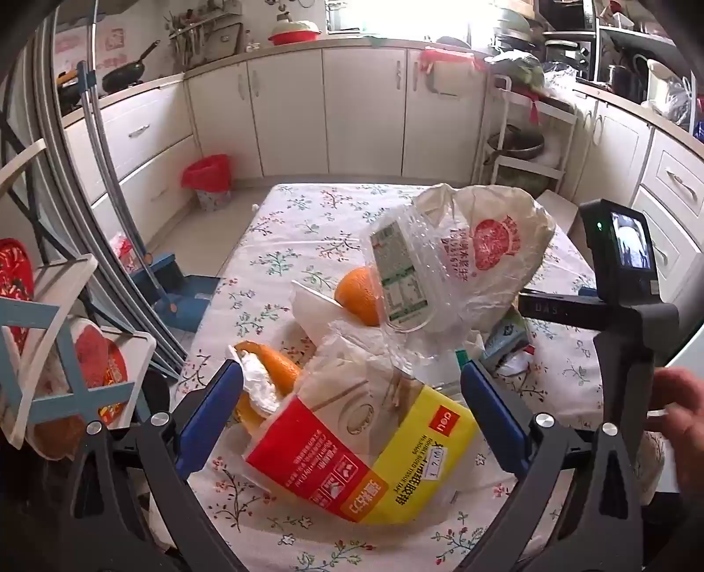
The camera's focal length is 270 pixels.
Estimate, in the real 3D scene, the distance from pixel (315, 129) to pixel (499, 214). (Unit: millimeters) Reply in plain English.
The 3D distance between pixel (315, 129) and pixel (499, 214) comes to 1183 millimeters.
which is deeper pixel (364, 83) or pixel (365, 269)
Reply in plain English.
Of pixel (364, 83) and pixel (365, 269), the one sitting further away is pixel (364, 83).
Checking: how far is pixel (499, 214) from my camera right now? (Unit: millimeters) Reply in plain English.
Pixel (499, 214) has a depth from the camera of 191 millimeters.
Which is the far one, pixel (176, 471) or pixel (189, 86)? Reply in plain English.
Given pixel (176, 471) and pixel (189, 86), the farther one from the lens is pixel (189, 86).
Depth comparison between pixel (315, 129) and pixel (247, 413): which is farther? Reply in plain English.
Between pixel (247, 413) and pixel (315, 129), the one that lies farther from the camera is pixel (315, 129).
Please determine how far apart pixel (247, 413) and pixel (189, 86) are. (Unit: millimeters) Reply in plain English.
Pixel (247, 413) and pixel (189, 86) sit about 1517 millimeters from each other.
